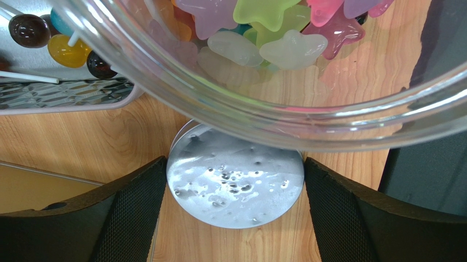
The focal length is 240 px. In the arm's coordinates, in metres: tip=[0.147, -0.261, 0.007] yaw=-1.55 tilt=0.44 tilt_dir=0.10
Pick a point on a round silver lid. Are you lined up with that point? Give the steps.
Round silver lid: pixel (235, 185)
Spot straight below the gripper: (235, 163)
Offset right in the picture ≈ 0.001 m
Offset up in the picture ≈ -0.002 m
Picture right, in the arm's axes = (cos(yaw), sin(yaw)) = (cos(-1.55), sin(-1.55)) = (0.021, -1.000)
Picture up, in the arm's axes = (-sin(yaw), cos(yaw)) = (1.000, 0.021)
Move = offset right × picture right + offset up × picture up = 0.001 × (0.021, -1.000) + (-0.002) × (1.000, 0.021) = (-0.002, -0.001) m
Target = tip + move = (0.147, -0.261) + (-0.002, -0.001) = (0.145, -0.262) m
Distance to move = √((-0.002)² + (-0.001)²) = 0.002 m
Lined up (within 0.02 m)? 0.002 < 0.02, so yes
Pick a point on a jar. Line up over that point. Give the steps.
Jar: pixel (274, 103)
Spot straight below the gripper: (235, 163)
Offset right in the picture ≈ 0.022 m
Offset up in the picture ≈ 0.039 m
Picture right, in the arm's axes = (cos(yaw), sin(yaw)) = (cos(-1.55), sin(-1.55)) = (0.021, -1.000)
Picture up, in the arm's axes = (-sin(yaw), cos(yaw)) = (1.000, 0.021)
Move = offset right × picture right + offset up × picture up = 0.022 × (0.021, -1.000) + 0.039 × (1.000, 0.021) = (0.039, -0.021) m
Target = tip + move = (0.147, -0.261) + (0.039, -0.021) = (0.186, -0.282) m
Distance to move = √(0.039² + (-0.021)²) = 0.044 m
Lined up before moving (within 0.02 m)? 0.044 ≥ 0.02, so no
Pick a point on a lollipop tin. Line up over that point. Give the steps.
Lollipop tin: pixel (65, 93)
Spot straight below the gripper: (235, 163)
Offset right in the picture ≈ -0.076 m
Offset up in the picture ≈ 0.051 m
Picture right, in the arm's axes = (cos(yaw), sin(yaw)) = (cos(-1.55), sin(-1.55)) = (0.021, -1.000)
Picture up, in the arm's axes = (-sin(yaw), cos(yaw)) = (1.000, 0.021)
Move = offset right × picture right + offset up × picture up = -0.076 × (0.021, -1.000) + 0.051 × (1.000, 0.021) = (0.049, 0.077) m
Target = tip + move = (0.147, -0.261) + (0.049, 0.077) = (0.196, -0.184) m
Distance to move = √(0.049² + 0.077²) = 0.091 m
Lined up before moving (within 0.02 m)? 0.091 ≥ 0.02, so no
